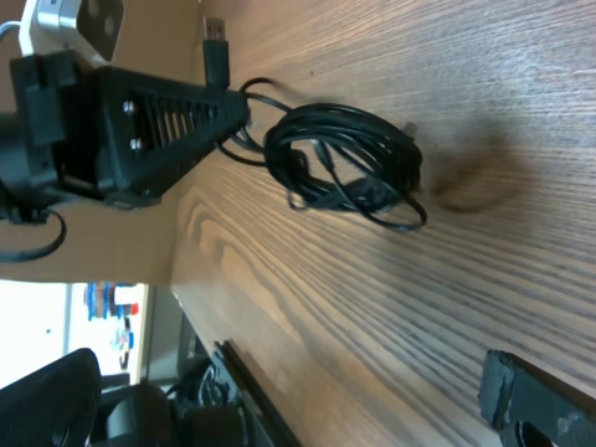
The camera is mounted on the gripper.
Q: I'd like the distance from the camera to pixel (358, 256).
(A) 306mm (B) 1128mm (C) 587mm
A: (A) 306mm
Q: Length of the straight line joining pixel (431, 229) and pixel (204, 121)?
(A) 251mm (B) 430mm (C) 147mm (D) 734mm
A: (C) 147mm
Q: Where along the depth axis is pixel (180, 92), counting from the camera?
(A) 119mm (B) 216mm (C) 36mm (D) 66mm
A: (B) 216mm
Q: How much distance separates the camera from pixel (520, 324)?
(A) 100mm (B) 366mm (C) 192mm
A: (C) 192mm
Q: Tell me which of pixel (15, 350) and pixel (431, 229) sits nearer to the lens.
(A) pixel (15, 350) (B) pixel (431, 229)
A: (B) pixel (431, 229)
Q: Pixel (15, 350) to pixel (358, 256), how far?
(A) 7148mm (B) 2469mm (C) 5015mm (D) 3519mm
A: (B) 2469mm
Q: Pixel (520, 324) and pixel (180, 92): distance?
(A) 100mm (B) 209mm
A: (B) 209mm
